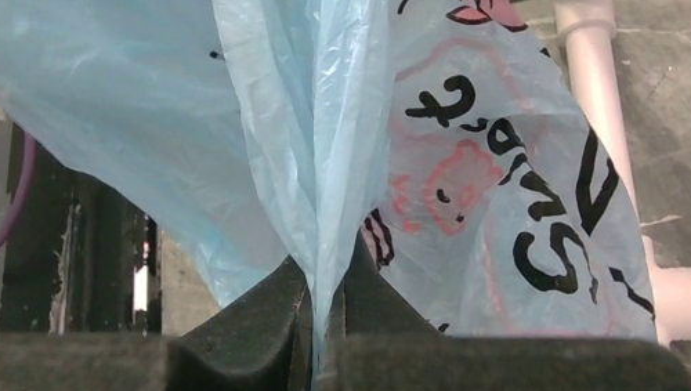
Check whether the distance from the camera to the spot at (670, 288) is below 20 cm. No.
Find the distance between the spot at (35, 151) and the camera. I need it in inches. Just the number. 19
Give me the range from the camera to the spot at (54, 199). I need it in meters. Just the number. 0.45
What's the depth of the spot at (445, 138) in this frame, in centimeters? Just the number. 22
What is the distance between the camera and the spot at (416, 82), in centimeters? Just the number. 22
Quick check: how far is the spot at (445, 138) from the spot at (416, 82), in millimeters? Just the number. 24
